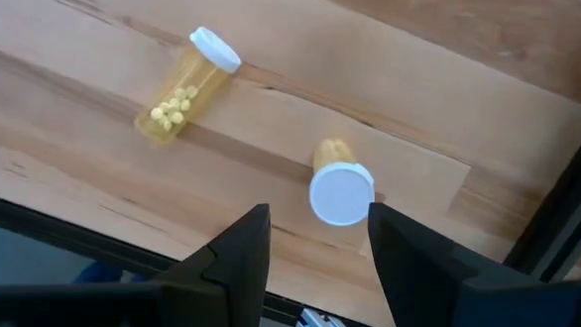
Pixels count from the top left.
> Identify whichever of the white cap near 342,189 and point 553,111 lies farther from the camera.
point 553,111
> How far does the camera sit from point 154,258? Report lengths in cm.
22.2
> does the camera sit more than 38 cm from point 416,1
No
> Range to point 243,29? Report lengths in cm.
17.3
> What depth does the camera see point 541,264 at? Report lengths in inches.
7.4
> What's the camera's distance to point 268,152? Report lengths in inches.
7.7
